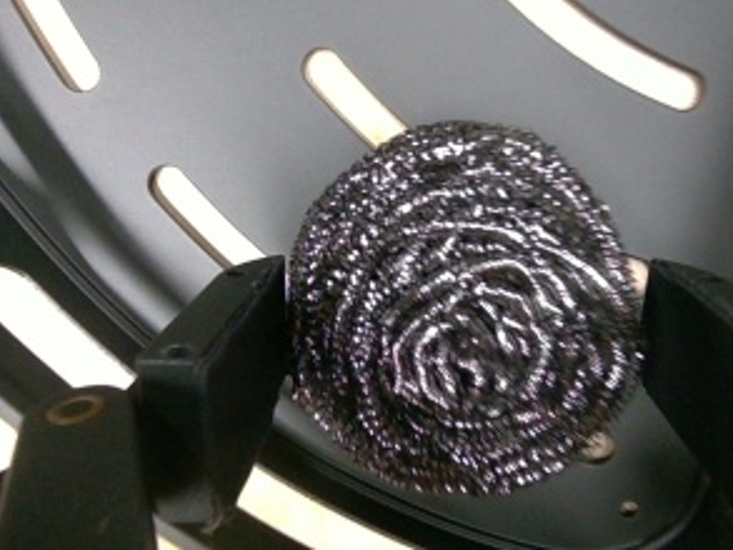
In the real world, how wide is the round steel-wool scourer? -> I'd put it at 2.0 inches.
Estimate the camera's range to the round steel-wool scourer. -> 2.9 inches or so.
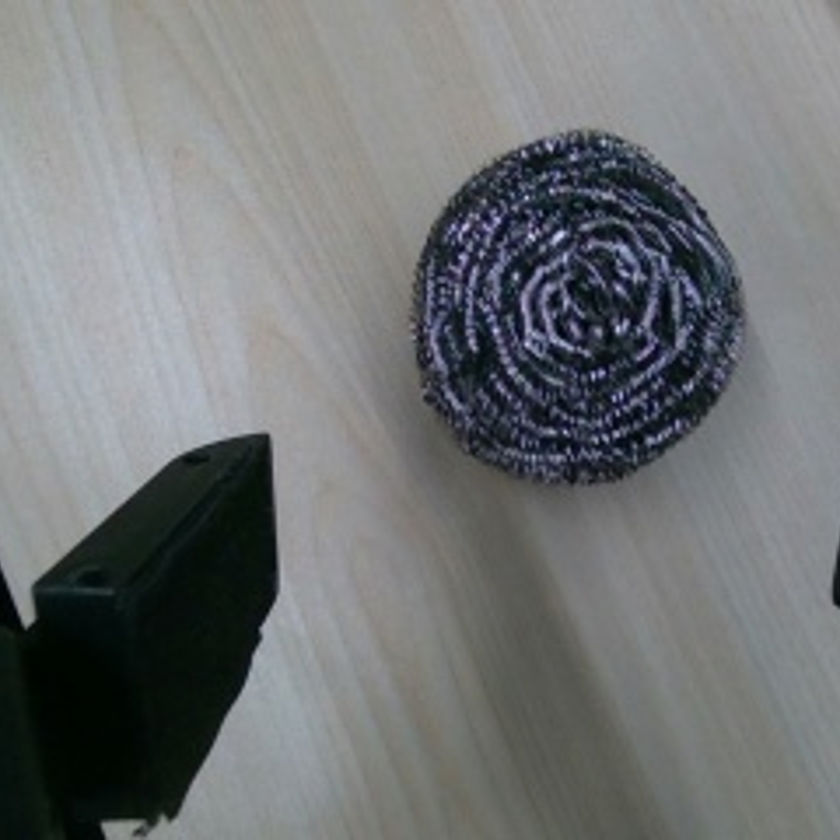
Estimate the camera's range to the round steel-wool scourer. -> 5.0 inches or so.
